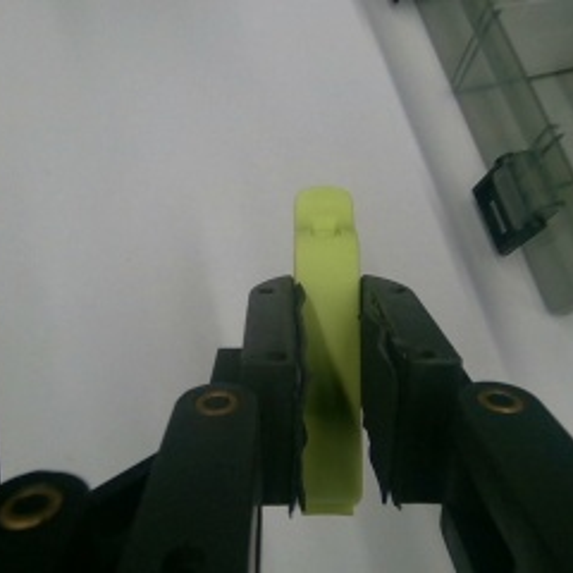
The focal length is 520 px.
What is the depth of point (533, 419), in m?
0.07
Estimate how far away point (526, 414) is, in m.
0.07
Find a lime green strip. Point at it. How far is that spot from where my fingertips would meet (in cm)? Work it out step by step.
Where the fingertips would meet: pixel (321, 326), depth ≈ 11.2 cm
Lime green strip: pixel (325, 220), depth ≈ 9.4 cm
Forward = object depth − fingertip depth = 9.4 − 11.2 = -1.8 cm
Right of the fingertips ≈ -0.1 cm
Down from the fingertips ≈ -2.0 cm
Straight-line distance = √(forward² + right² + down²) = √((-1.8)² + (-0.1)² + (-2.0)²) = 2.7 cm
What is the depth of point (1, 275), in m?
0.18
